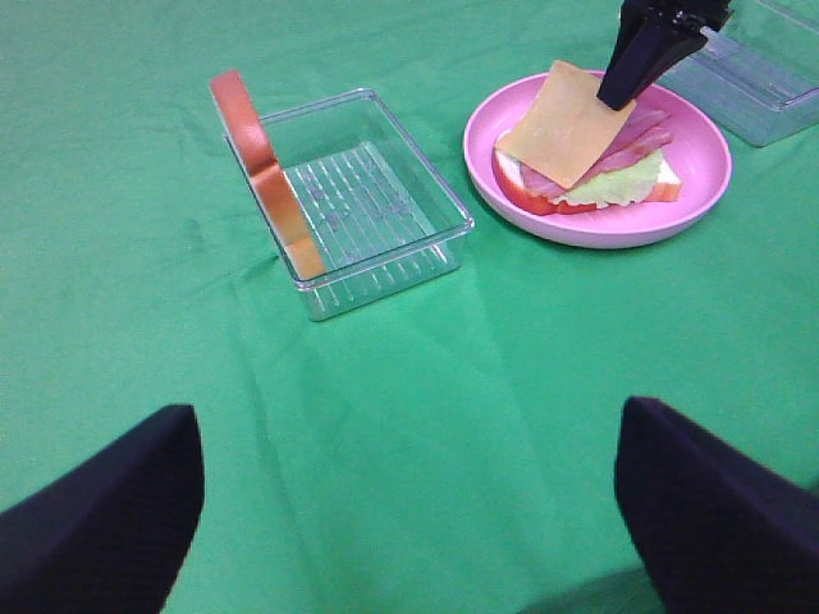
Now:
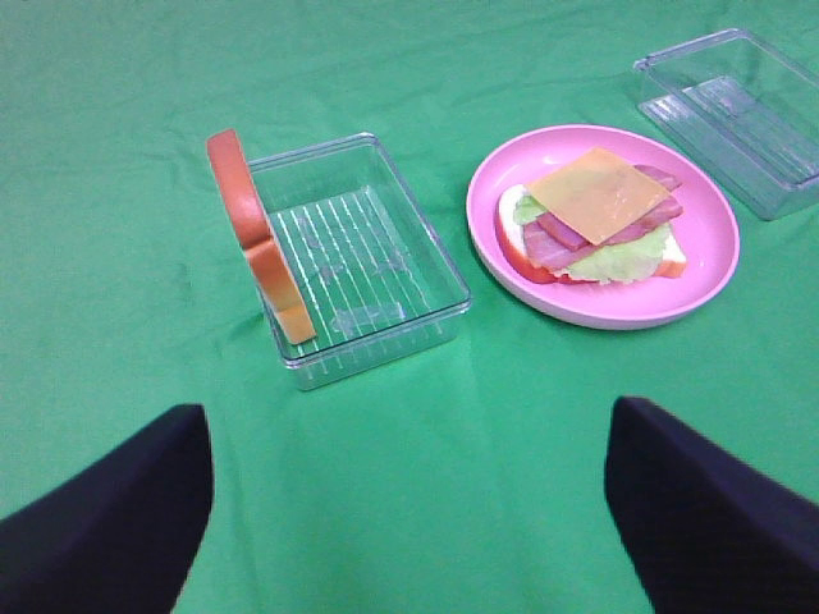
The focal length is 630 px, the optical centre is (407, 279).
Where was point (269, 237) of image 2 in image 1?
[274, 161]
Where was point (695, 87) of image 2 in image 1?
hidden
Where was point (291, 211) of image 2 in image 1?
[295, 169]
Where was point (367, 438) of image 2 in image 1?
[381, 359]
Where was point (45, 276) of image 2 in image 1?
[62, 238]
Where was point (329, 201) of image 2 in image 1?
[331, 158]
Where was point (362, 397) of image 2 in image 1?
[374, 324]
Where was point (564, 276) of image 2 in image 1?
[563, 203]
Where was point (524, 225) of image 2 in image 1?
[519, 161]
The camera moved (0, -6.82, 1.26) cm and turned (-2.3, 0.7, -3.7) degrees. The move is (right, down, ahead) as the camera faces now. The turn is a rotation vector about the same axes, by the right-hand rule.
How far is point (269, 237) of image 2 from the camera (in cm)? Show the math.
In image 1: (274, 161)
Lens distortion: small
Without the rotation = (274, 161) rotated by (2.3, -0.7, 3.7) degrees = (274, 126)
Shift in y = 126 - 237 = -111 px
Pixels from centre = 126 - 279 = -153 px
Depth = (focal length · move down - pixels from centre · move ahead) / shift = (630 · (-6.82) - (-153) · 1.26) / (-111) = (-4296.6 - (-192.78)) / (-111) = -4103.82 / (-111) = 37.0 cm
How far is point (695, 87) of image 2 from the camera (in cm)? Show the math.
In image 1: hidden, so can't triangulate
Depth by eye ≈ 65.3 cm
